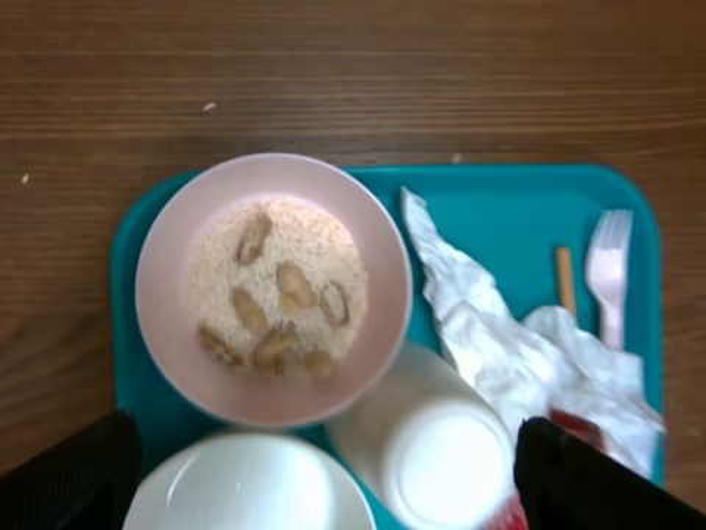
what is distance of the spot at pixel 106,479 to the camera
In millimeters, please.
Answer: about 78 mm
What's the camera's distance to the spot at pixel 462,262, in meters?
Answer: about 0.263 m
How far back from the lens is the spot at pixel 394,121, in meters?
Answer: about 0.269 m
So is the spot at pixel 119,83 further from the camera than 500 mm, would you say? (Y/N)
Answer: N
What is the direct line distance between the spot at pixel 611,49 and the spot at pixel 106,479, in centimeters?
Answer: about 34.1 cm
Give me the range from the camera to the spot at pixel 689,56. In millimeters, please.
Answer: about 309 mm
